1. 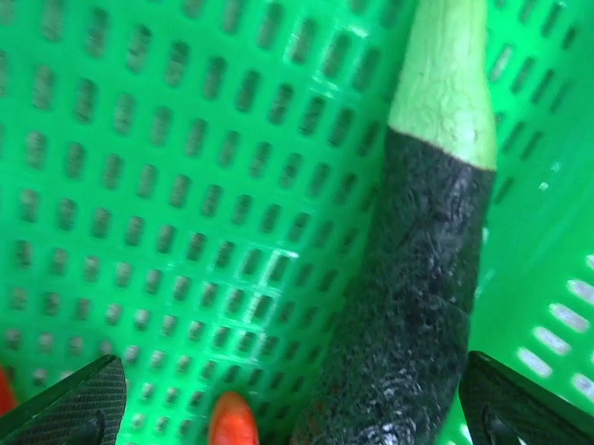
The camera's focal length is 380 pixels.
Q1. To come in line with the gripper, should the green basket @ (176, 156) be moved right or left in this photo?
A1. right

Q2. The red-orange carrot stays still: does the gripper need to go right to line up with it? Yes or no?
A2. no

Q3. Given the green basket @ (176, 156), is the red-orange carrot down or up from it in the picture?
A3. down

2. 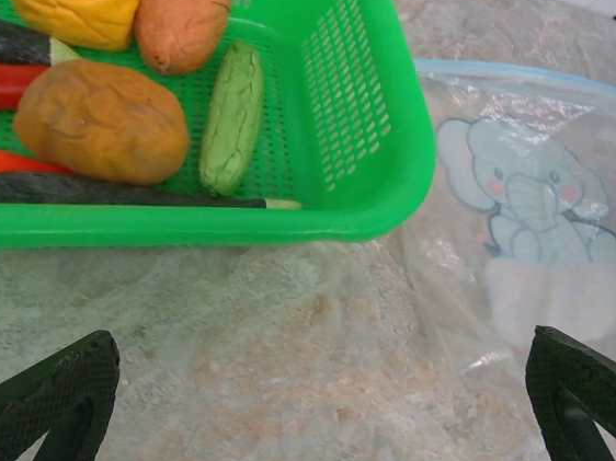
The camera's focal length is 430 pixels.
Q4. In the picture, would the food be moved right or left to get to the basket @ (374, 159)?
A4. right

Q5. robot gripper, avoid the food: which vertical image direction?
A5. down

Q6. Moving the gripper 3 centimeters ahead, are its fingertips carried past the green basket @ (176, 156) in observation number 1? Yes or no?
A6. yes

